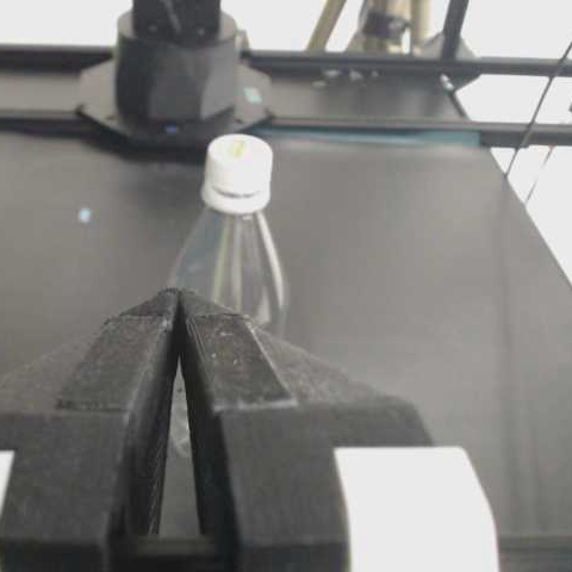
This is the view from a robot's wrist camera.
1. Compared to 0.72 inches, is the cap at column 238, row 161 wider? Format: JSON
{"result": true}
